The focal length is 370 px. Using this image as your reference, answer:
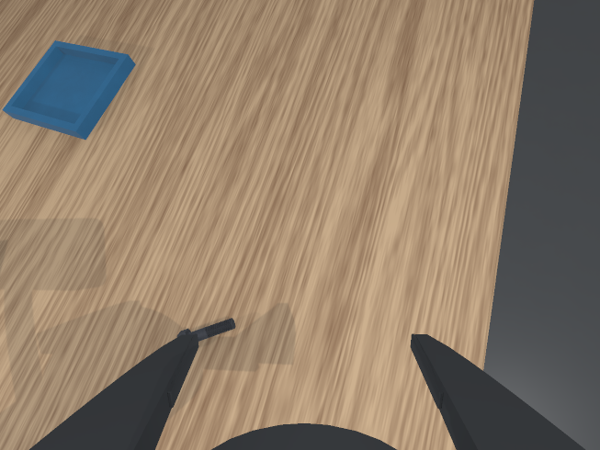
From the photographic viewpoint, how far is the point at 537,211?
3.185 feet

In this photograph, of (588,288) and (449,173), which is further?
(588,288)

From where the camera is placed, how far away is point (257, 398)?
242 mm

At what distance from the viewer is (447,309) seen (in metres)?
0.241

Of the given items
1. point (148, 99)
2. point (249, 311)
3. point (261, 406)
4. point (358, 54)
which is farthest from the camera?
point (148, 99)

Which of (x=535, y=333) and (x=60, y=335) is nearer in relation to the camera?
(x=60, y=335)

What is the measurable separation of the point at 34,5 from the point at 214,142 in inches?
14.04

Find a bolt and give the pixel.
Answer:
(211, 330)

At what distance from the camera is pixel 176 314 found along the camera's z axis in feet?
0.897

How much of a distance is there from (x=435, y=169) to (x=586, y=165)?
3.194 ft

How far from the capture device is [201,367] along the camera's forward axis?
0.839 feet

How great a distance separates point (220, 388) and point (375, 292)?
0.122 m

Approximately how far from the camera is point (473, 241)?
0.255m

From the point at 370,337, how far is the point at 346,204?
0.097m

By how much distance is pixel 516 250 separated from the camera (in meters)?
0.944

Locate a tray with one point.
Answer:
(70, 88)

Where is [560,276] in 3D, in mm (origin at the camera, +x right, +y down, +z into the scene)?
(624, 124, 903)

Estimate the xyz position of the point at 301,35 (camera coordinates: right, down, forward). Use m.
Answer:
(0.002, -0.182, 0.356)

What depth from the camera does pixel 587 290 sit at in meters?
0.882
